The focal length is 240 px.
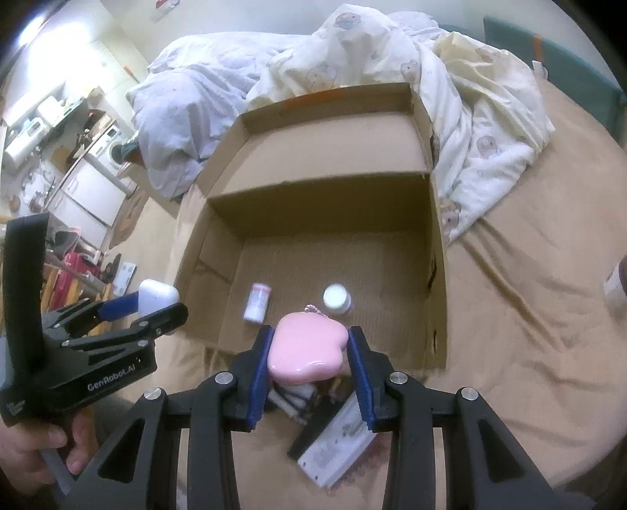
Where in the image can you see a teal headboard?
[568,71]

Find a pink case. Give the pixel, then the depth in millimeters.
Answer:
[310,347], 98 millimeters

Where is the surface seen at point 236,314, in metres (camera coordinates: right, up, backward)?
(-0.106, -0.058, -0.321)

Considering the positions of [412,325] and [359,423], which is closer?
[359,423]

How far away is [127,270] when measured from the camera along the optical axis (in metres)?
1.321

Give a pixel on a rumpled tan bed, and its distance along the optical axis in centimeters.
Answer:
(510, 334), 19.3 centimeters

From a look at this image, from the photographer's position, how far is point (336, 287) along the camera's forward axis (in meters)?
0.241

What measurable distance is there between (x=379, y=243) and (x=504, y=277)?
0.166m

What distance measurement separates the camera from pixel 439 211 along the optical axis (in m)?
0.179

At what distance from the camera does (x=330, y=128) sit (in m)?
0.294

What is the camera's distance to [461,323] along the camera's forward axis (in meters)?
0.222

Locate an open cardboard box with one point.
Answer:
(437, 283)

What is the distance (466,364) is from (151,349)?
0.897 ft

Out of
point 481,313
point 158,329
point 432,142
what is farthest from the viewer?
point 481,313

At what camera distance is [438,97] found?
0.790 ft

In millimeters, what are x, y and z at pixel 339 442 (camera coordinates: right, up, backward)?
(26, -164, -190)

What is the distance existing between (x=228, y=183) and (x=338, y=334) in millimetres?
265

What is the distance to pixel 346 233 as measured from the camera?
0.318 meters

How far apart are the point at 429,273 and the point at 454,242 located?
7.3 cm

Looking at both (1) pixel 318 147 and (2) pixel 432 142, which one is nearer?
(2) pixel 432 142

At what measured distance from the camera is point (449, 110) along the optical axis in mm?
252
